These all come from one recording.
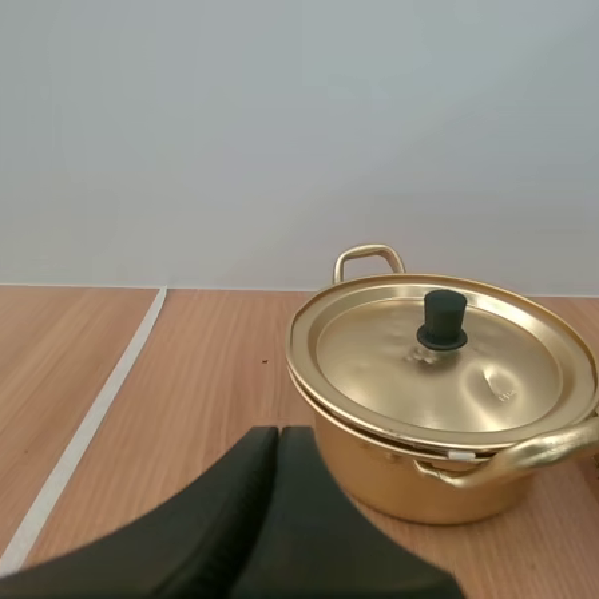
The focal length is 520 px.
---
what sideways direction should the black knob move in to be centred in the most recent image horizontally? left
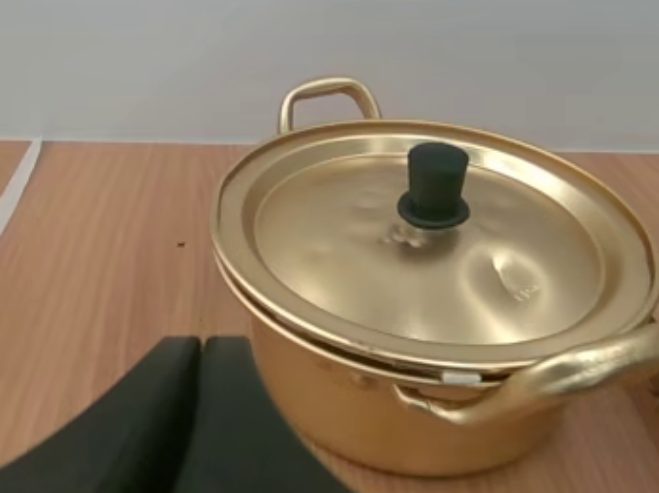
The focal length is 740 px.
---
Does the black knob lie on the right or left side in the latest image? right
